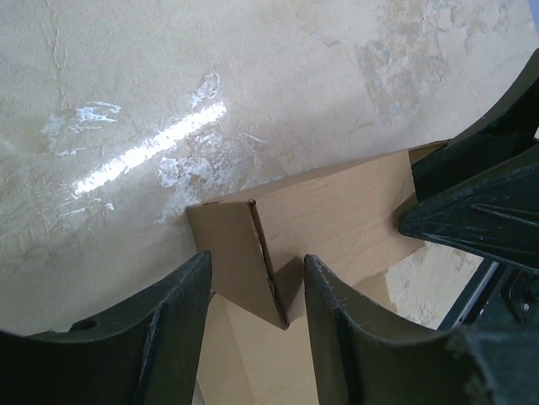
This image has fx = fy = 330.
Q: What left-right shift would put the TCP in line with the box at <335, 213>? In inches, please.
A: right: 1.5
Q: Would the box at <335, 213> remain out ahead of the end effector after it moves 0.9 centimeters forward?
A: yep
